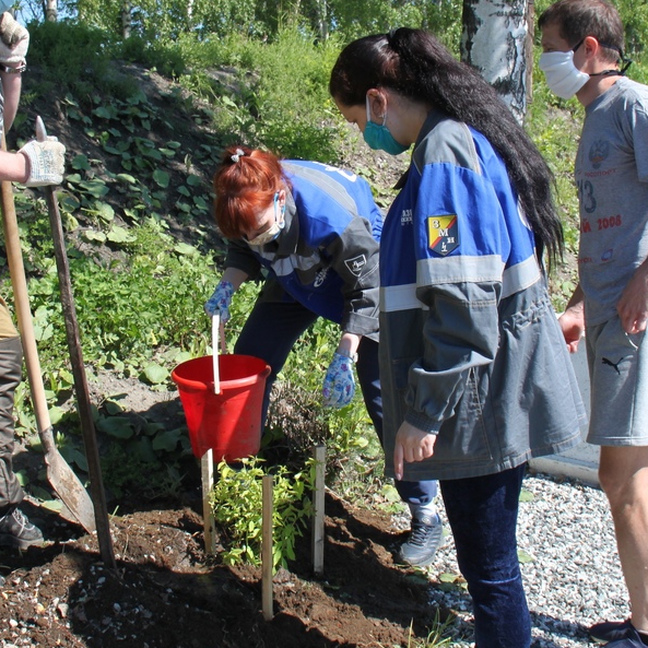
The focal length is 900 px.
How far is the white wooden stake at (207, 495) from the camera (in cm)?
301.0
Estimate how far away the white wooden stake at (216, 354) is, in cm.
273.0
